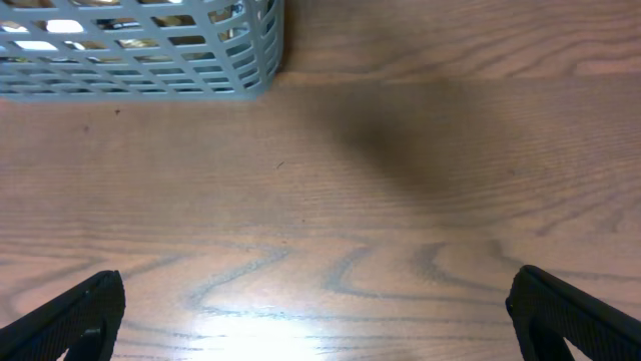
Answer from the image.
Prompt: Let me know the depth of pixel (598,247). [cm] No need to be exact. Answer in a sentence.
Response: Pixel (598,247) sits about 33 centimetres away.

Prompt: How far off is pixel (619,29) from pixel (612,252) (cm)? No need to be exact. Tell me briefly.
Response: Roughly 26 centimetres.

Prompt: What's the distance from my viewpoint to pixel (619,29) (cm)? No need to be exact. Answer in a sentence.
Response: Pixel (619,29) sits about 38 centimetres away.

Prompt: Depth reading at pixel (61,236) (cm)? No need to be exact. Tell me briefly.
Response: 34 centimetres from the camera.

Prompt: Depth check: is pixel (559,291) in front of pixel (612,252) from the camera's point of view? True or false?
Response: True.

